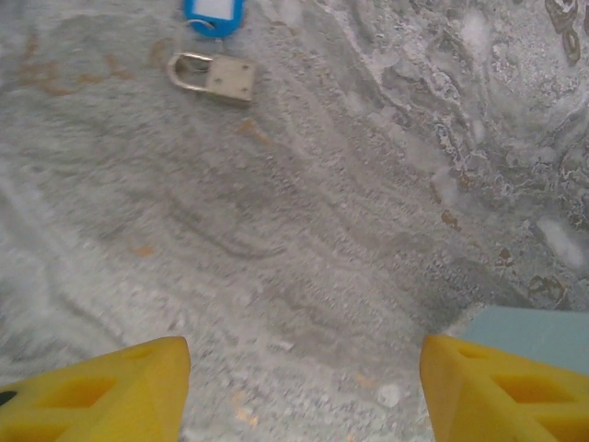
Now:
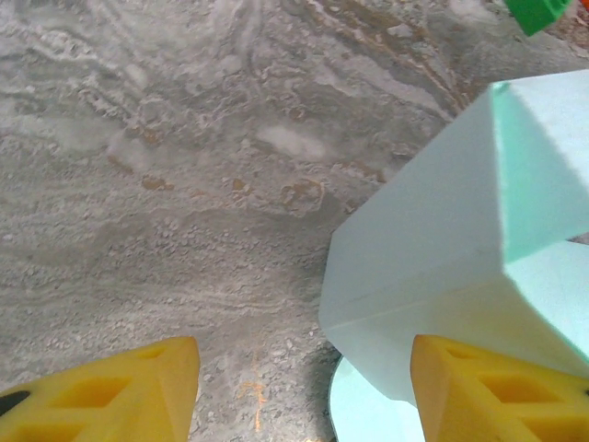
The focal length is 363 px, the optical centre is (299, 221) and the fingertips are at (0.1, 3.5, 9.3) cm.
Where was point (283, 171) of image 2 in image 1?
[542, 262]
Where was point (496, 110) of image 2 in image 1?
out of view
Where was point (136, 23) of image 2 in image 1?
[497, 91]
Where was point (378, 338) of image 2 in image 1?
out of view
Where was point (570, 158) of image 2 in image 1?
out of view
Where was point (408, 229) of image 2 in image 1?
out of view
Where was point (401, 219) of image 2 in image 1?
out of view
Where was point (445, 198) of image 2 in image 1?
out of view
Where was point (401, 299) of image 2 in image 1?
out of view
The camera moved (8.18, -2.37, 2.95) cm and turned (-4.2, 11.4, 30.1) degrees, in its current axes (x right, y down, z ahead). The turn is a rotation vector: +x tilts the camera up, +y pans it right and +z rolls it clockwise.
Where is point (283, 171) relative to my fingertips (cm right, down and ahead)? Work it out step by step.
In image 1: (542, 262)
Lens distortion: small
Without the rotation = (542, 262) rotated by (4.2, -11.4, -30.1) degrees = (435, 136)
Disparity in x = 435 − 283 = 152 px
Pixels from centre = 435 − 299 = 136 px
Depth = (focal length × move right − pixels from centre × move ahead) / disparity = (363 × 8.18 − 136 × 2.95) / 152 = (2969.34 − 401.2) / 152 = 2568.14 / 152 = 16.9 cm
Right of the camera = (x − centre x) × depth / focal length = (283 − 299) × 16.9 / 363 = -0.7 cm
Down from the camera = (y − centre y) × depth / focal length = (171 − 221) × 16.9 / 363 = -2.3 cm
From the fingertips = (right, down, depth) − fingertips = (-0.7, -2.3, 16.9) − (0.1, 3.5, 9.3) = (-0.8, -5.8, 7.6) cm
Would closing now pinch that exact spot? no
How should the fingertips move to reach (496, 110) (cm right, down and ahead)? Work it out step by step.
In image 1: out of view, so can't triangulate
Depth by eye ≈ 8.2 cm
Right of the camera = (x − centre x) × depth / focal length = (496 − 299) × 8.2 / 363 = 4.5 cm
Down from the camera = (y − centre y) × depth / focal length = (110 − 221) × 8.2 / 363 = -2.5 cm
From the fingertips = (right, down, depth) − fingertips = (4.5, -2.5, 8.2) − (0.1, 3.5, 9.3) = (4.4, -6.0, -1.1) cm
Would closing now pinch that exact spot? no
